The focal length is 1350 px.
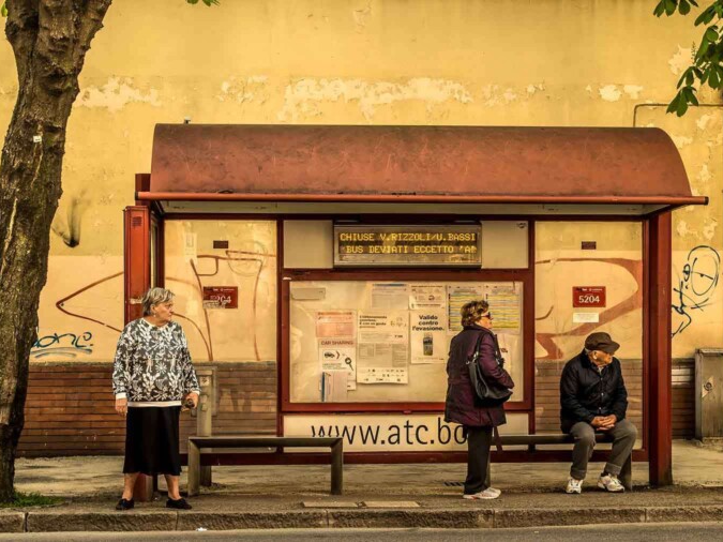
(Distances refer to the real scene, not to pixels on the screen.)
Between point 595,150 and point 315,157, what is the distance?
88.5 inches

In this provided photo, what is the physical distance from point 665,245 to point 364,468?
3.60m

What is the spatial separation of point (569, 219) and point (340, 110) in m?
3.39

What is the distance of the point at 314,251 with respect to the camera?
1130cm

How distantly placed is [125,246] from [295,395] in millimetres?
2111

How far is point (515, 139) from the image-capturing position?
35.7ft

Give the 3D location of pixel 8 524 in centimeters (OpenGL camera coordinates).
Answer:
(-244, -175, -939)

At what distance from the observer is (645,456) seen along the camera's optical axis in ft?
36.7

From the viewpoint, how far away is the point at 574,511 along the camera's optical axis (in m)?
9.73

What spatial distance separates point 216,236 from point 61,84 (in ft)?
6.90

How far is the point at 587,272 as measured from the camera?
1147 cm

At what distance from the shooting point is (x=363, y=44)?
45.7 feet

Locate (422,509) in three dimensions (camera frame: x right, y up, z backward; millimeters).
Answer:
(440, -1718, -9735)

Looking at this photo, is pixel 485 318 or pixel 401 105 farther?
pixel 401 105

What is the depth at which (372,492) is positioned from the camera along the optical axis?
10.9 meters

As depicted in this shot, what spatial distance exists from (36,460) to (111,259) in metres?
2.10

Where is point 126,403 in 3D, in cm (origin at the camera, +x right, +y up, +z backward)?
(-167, -94, -968)

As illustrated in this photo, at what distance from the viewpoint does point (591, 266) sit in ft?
37.7

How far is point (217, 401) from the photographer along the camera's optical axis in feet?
36.9

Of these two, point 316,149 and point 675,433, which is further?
point 675,433
